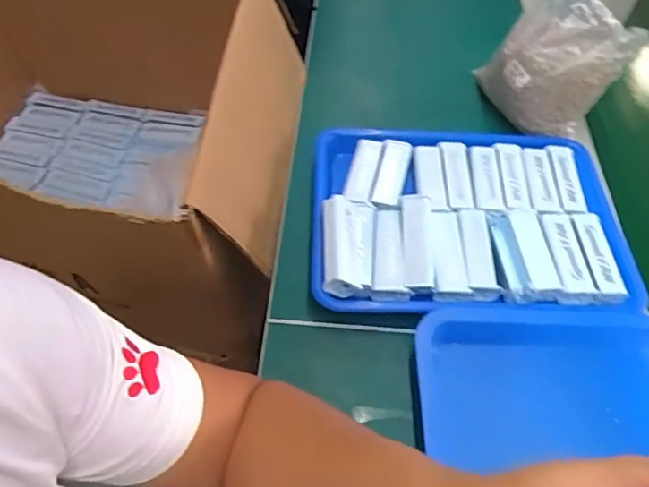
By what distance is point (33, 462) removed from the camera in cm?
25.6

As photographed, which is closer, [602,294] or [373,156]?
[602,294]

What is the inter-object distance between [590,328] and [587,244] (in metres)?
0.104

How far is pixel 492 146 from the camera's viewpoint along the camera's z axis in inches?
25.62

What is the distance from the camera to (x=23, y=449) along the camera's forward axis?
0.249 metres

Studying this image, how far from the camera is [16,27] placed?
80.3cm

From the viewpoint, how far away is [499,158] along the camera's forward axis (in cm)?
64.2

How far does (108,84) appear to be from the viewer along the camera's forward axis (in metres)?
0.886

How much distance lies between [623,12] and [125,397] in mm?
689

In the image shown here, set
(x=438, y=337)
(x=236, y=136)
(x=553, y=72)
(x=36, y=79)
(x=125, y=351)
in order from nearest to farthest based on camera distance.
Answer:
(x=125, y=351) → (x=438, y=337) → (x=236, y=136) → (x=553, y=72) → (x=36, y=79)

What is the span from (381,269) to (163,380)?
27.0 cm

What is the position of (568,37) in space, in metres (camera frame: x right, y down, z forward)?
(0.293, -0.247, 0.630)

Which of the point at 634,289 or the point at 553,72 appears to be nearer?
the point at 634,289

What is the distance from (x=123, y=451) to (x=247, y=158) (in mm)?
354

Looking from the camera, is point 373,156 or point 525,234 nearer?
point 525,234

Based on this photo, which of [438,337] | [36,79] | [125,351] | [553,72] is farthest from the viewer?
[36,79]

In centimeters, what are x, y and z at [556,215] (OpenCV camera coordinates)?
(25.7, -3.1, 58.9)

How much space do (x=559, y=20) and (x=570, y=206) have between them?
0.765 feet

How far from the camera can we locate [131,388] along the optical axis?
0.307 metres

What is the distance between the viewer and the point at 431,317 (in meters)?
0.507

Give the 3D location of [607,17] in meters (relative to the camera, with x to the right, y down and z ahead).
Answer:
(0.333, -0.266, 0.619)

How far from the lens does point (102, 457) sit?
0.304 metres

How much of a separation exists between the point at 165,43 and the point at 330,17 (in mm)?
385
